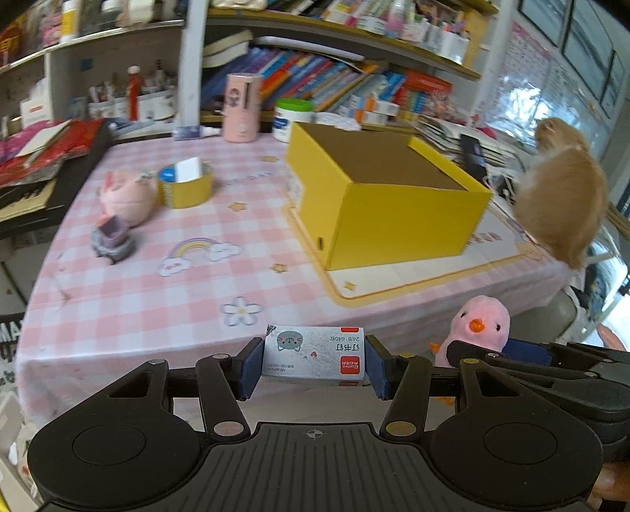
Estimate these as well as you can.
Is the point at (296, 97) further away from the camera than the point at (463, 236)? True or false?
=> True.
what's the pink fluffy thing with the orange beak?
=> a toy bird
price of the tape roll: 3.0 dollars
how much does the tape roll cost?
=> 3.0 dollars
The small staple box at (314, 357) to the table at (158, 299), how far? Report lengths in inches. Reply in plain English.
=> 8.7 in
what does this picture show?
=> a black gripper holds a small white box in front of a cluttered desk with a pink checked cloth, a yellow box and shelves of books behind it.
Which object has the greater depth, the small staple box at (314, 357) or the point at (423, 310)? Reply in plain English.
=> Looks like the point at (423, 310).
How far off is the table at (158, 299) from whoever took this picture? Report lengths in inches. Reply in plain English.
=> Close to 11.0 in.
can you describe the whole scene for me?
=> it's a busy room with a desk covered in a pink and white checked cloth, with a big yellow box and a few small items on top. shelves full of books and supplies run along the back, and an orange cat sits on the right near the window. in front, a black gripper is holding a little white box with red labels.
